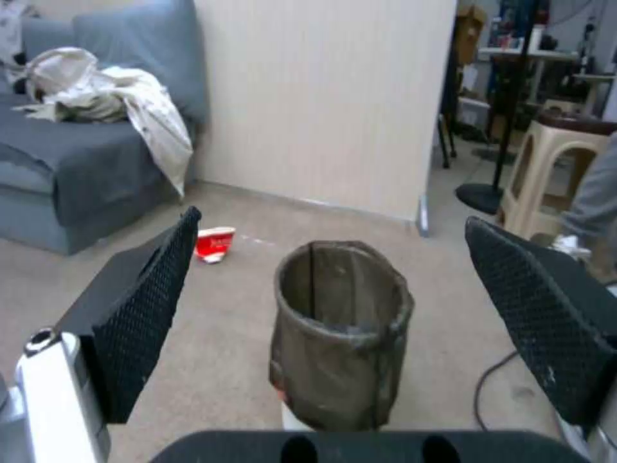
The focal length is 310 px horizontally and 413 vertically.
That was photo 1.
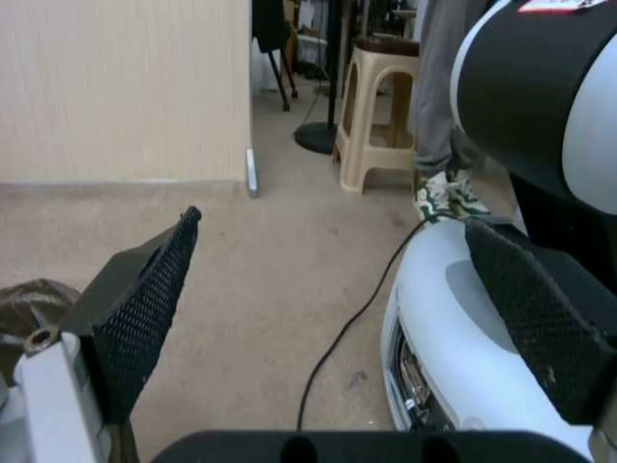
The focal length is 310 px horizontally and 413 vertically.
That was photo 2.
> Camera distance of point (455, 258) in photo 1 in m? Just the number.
1.28
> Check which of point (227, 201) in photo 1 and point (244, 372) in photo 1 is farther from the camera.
point (227, 201) in photo 1
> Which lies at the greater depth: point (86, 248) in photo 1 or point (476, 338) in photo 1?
point (86, 248) in photo 1
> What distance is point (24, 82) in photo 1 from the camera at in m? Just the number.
1.51
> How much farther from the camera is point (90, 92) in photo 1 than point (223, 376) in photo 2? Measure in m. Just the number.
0.61
